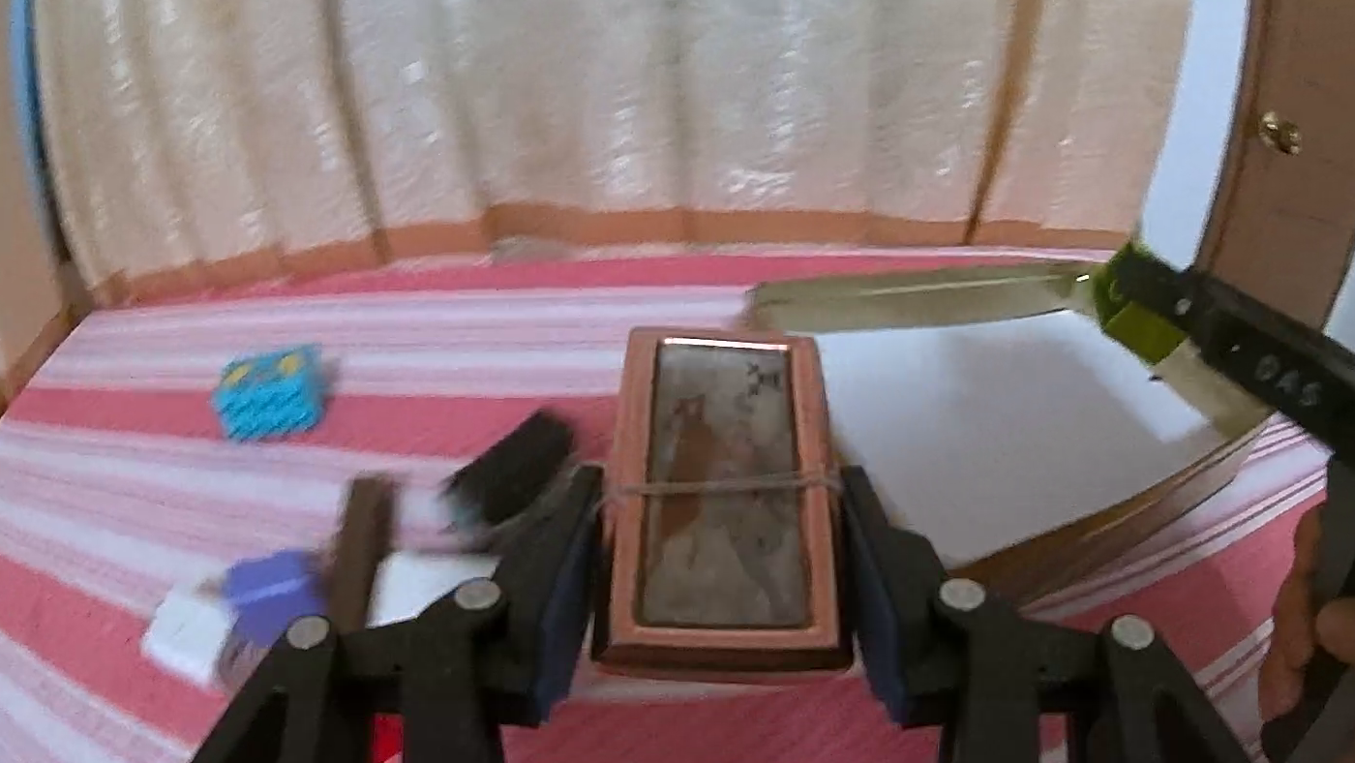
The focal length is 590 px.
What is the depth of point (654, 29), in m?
0.37
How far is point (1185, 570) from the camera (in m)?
0.22
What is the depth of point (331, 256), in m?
0.41
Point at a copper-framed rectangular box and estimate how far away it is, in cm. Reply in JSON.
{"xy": [776, 621], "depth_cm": 8.7}
